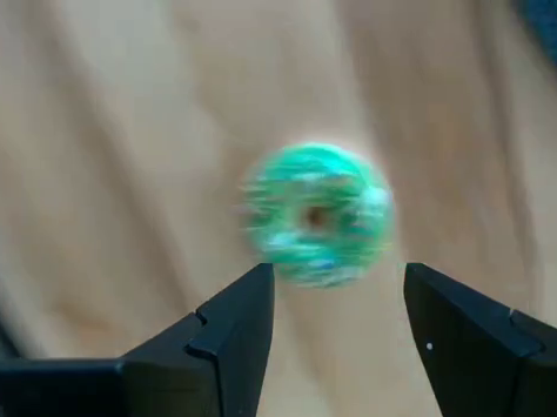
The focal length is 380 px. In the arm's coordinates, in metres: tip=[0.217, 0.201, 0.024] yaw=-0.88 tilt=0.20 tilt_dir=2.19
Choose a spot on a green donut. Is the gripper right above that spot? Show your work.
Green donut: at (317, 229)
Spot straight below the gripper: (355, 232)
Gap right in the image: about -0.012 m
Gap up in the image: about 0.006 m
Image right, in the arm's axes = (cos(yaw), sin(yaw)) = (cos(-0.88), sin(-0.88)) = (0.637, -0.771)
Image up, in the arm's axes = (-sin(yaw), cos(yaw)) = (0.771, 0.637)
Move = gap right * image right + gap up * image up = -0.012 * (0.637, -0.771) + 0.006 * (0.771, 0.637) = (-0.003, 0.013) m
Target = tip + move = (0.217, 0.201) + (-0.003, 0.013) = (0.214, 0.214) m
Length of the move = sqrt((-0.003)^2 + 0.013^2) = 0.013 m
Lined up (within 0.02 m)? 0.013 < 0.02, so yes
